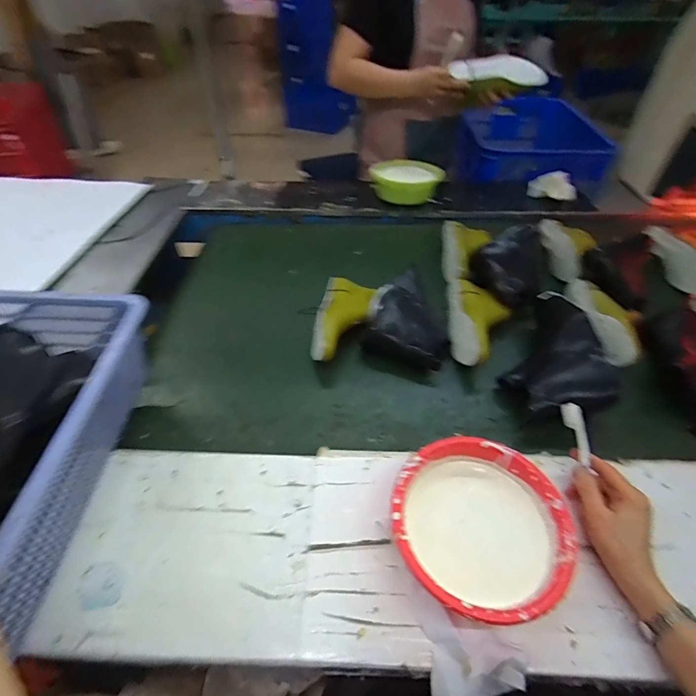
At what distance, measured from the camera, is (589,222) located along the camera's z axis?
1067mm

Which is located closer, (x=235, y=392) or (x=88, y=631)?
(x=88, y=631)

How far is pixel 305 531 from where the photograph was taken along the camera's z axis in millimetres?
493

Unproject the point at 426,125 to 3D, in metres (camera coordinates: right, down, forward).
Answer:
(0.240, -0.681, 1.197)

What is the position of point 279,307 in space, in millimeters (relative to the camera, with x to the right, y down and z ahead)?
(-149, -89, 850)

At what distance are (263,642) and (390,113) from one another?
1.209 meters

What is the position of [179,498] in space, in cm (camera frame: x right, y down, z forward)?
(-22.1, 19.7, 51.3)

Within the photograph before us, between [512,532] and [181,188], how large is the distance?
4.114 feet

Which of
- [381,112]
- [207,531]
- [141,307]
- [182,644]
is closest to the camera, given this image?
[182,644]

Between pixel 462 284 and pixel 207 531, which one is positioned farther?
pixel 462 284

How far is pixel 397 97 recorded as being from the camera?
1070mm

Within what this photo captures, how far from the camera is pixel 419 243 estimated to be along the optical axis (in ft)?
3.259

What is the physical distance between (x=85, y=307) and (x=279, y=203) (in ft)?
2.252

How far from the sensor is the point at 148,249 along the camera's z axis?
3.212 ft

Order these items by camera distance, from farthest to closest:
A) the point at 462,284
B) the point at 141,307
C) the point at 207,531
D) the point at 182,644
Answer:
the point at 462,284, the point at 141,307, the point at 207,531, the point at 182,644

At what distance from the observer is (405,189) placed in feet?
3.408

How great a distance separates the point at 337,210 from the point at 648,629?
40.04 inches

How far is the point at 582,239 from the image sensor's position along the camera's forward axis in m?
0.954

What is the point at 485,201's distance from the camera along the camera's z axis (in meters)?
1.274

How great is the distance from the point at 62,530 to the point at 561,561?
552 mm

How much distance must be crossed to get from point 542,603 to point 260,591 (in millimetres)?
298

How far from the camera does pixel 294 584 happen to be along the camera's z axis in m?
0.453

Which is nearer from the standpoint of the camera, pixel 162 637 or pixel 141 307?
pixel 162 637
